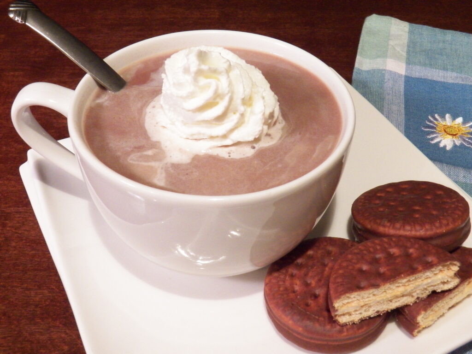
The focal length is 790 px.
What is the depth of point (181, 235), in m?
0.300
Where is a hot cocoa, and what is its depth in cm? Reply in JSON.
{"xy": [212, 170], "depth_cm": 31.0}
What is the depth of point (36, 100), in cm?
33.3
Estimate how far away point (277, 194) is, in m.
0.288
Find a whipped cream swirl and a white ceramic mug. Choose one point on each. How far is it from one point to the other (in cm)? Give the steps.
Whipped cream swirl: pixel (213, 104), depth ≈ 32.6 cm
White ceramic mug: pixel (185, 214), depth ≈ 28.9 cm
Offset across the image ≈ 4.4 cm
Depth offset = 32.6 − 28.9 = 3.7 cm
Total distance = √(offset across the image² + depth offset²) = √(4.4² + 3.7²) = 5.7 cm
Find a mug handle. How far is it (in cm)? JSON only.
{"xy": [34, 127], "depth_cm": 35.1}
